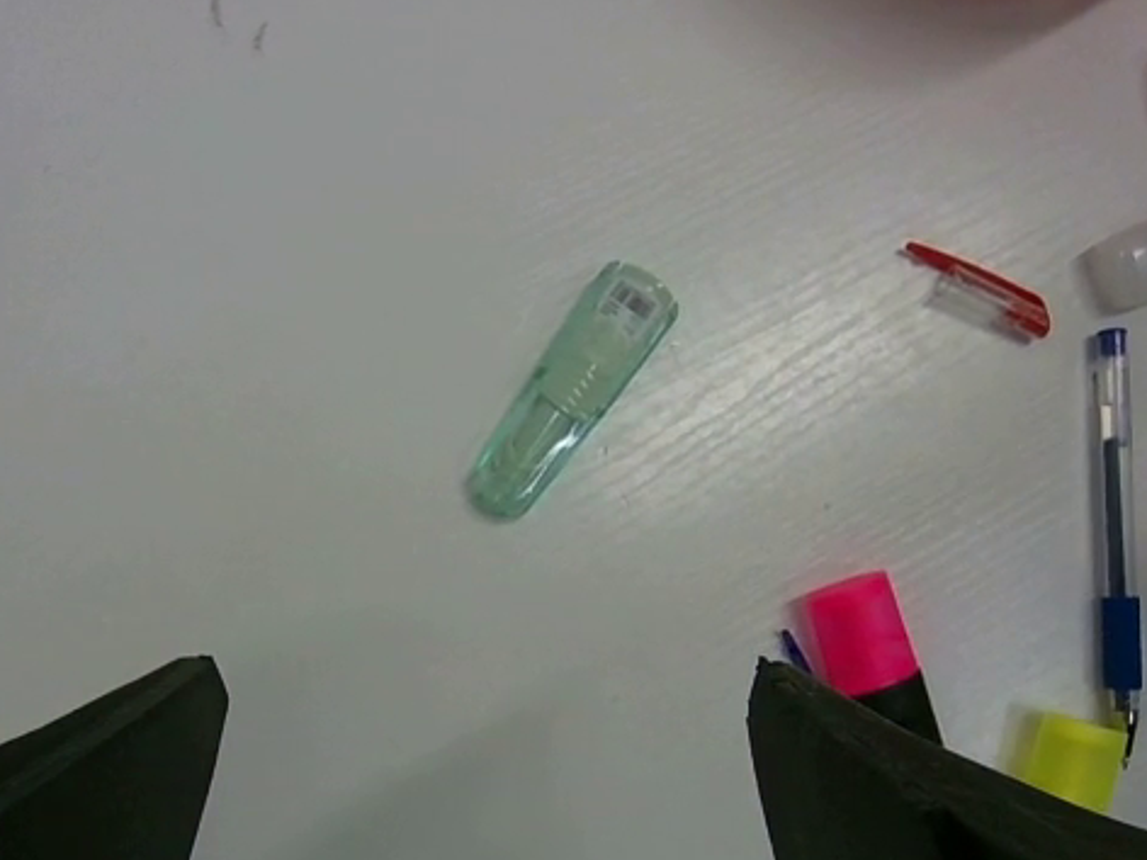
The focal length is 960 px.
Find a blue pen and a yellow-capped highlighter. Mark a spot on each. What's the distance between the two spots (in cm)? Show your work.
Blue pen: pixel (1111, 375), depth ≈ 29.8 cm
Yellow-capped highlighter: pixel (1075, 756), depth ≈ 28.9 cm
Gap in the image plane ≈ 12.0 cm
Depth gap = 29.8 - 28.9 = 0.9 cm
Straight-line distance = √(gap in the image plane² + depth gap²) = √(12.0² + 0.9²) = 12.0 cm
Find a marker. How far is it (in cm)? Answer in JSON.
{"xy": [854, 613], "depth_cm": 28.5}
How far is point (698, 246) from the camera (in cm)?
29.7
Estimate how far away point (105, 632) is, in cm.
29.4
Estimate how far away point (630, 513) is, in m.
0.297
